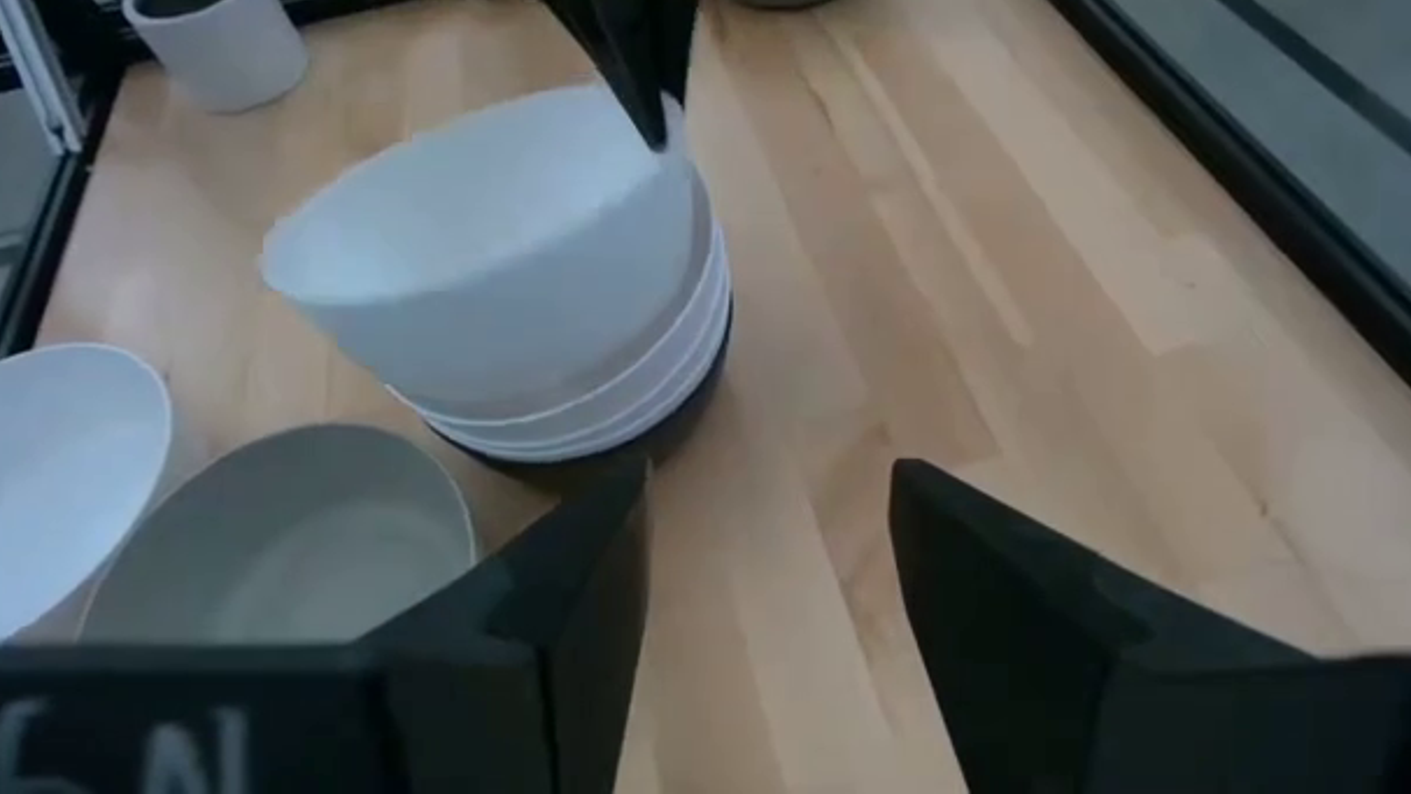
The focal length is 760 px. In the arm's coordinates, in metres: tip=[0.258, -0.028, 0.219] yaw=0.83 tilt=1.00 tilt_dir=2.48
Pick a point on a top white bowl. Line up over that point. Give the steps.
Top white bowl: at (532, 273)
Going straight down, the gripper lands at: (815, 769)
Gap right in the image: about -0.079 m
Gap up in the image: about 0.122 m
Image right, in the arm's axes = (cos(yaw), sin(yaw)) = (cos(0.83), sin(0.83)) = (0.675, 0.738)
Image up, in the arm's axes = (-sin(yaw), cos(yaw)) = (-0.738, 0.675)
Move = gap right * image right + gap up * image up = -0.079 * (0.675, 0.738) + 0.122 * (-0.738, 0.675) = (-0.143, 0.024) m
New position = tip + move = (0.258, -0.028) + (-0.143, 0.024) = (0.115, -0.004) m
Distance to move = sqrt((-0.143)^2 + 0.024^2) = 0.145 m
Lined up before the move (within 0.02 m)? 0.145 >= 0.02, so no
